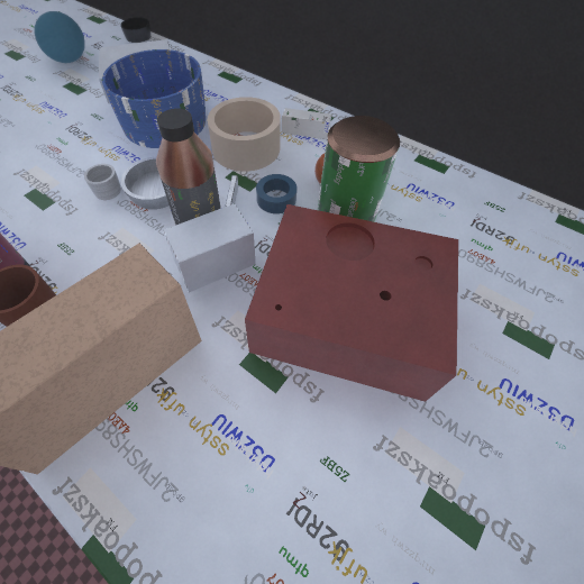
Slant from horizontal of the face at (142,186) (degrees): 0
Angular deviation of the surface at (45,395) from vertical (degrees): 0
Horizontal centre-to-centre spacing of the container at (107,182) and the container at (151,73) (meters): 0.15
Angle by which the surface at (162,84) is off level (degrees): 86
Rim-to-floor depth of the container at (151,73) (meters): 0.07
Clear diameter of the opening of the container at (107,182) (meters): 0.03
